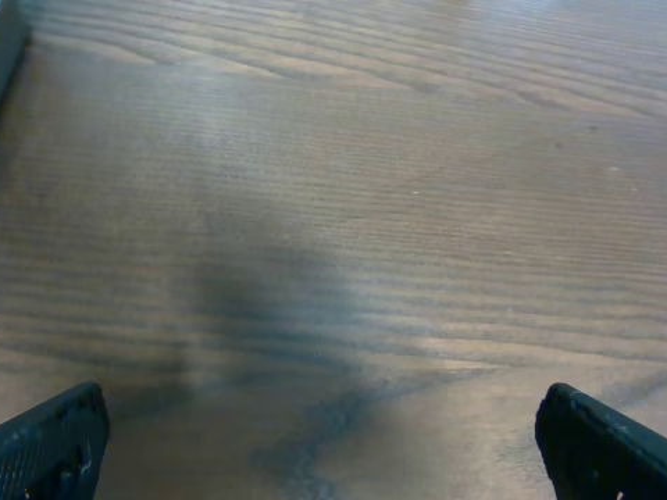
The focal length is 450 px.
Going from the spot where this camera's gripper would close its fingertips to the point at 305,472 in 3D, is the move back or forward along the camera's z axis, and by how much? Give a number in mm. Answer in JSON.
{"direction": "forward", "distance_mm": 72}

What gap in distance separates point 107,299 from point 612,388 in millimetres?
230

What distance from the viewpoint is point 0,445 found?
2.68 inches

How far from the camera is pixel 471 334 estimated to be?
0.697ft

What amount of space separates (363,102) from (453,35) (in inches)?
4.40

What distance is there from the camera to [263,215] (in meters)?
0.218

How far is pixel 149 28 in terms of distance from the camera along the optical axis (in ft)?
0.877

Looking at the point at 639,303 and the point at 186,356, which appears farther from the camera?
the point at 639,303

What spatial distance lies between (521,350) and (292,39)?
0.751ft

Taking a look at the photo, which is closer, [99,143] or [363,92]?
[99,143]

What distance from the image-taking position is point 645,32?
15.48 inches

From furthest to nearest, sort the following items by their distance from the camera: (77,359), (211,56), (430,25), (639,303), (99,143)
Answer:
(430,25)
(211,56)
(639,303)
(99,143)
(77,359)

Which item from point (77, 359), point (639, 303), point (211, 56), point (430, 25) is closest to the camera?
point (77, 359)

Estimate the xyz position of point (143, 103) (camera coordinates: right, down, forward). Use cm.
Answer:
(-10.2, -7.9, 23.7)

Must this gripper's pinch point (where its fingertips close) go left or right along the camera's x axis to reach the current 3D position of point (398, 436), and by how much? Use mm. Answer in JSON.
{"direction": "right", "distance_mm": 30}

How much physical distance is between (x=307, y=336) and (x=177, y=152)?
4.53 inches

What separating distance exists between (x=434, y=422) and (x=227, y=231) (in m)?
0.124

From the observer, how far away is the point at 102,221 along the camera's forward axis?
19.8 centimetres

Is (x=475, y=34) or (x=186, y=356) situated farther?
(x=475, y=34)

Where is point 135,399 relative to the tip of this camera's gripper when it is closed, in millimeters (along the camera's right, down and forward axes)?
(-70, 22, 71)

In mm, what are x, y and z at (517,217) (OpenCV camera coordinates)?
(102, -18, 254)

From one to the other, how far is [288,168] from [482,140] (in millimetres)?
126

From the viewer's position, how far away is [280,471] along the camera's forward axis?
0.166 m

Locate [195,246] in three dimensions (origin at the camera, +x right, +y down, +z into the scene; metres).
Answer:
(-0.063, -0.002, 0.202)

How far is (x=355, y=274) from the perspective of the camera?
0.214 metres

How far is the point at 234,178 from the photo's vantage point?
225 millimetres

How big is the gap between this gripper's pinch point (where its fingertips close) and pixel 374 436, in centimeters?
9.6
